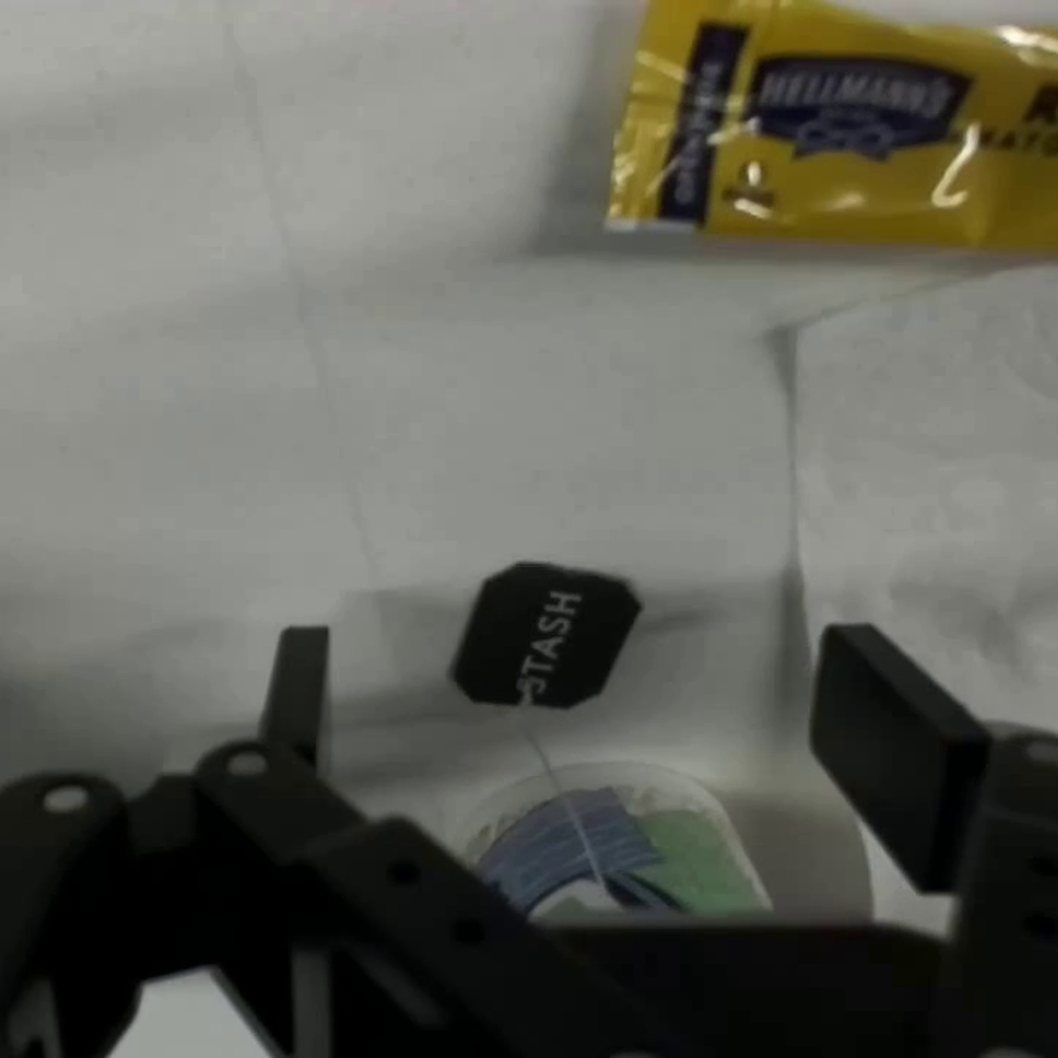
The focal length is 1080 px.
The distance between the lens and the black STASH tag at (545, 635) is 7.5in.
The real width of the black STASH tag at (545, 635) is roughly 1.1in.
